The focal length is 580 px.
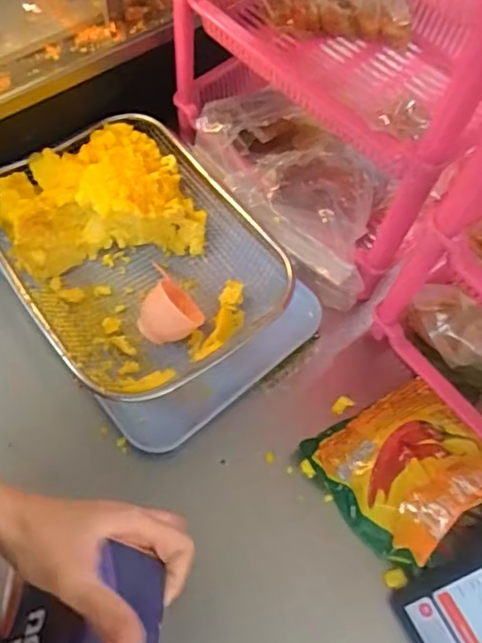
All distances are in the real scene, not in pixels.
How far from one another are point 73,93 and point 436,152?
13.48 inches

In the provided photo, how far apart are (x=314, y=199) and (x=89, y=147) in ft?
0.77

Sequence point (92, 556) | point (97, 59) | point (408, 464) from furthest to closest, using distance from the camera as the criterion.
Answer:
point (97, 59)
point (408, 464)
point (92, 556)

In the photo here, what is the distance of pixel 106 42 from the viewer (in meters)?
0.53

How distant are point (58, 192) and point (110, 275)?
9.6 centimetres

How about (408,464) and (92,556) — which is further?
(408,464)

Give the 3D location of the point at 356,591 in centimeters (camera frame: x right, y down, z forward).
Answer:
(9.2, 21.5, 48.6)

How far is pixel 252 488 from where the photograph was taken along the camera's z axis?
51.4 cm

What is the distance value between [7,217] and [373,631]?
47.9 centimetres

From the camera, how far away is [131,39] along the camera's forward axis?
0.54 metres

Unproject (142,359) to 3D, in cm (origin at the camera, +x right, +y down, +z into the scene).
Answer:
(-8.9, 3.3, 52.6)

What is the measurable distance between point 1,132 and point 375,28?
354 mm

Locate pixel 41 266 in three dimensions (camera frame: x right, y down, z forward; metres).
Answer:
(-0.190, -0.052, 0.544)

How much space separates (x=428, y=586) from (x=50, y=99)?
523mm

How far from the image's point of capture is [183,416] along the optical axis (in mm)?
506

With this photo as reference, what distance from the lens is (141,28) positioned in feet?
1.80

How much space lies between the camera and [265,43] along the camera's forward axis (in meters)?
0.52

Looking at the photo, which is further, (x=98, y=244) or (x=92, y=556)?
(x=98, y=244)

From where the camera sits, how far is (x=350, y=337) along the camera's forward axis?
1.877ft

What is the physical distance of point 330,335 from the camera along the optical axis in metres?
0.56

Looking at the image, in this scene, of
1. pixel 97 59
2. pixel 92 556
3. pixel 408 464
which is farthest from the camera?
pixel 97 59

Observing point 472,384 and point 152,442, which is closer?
point 152,442

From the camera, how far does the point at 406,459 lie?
19.03 inches
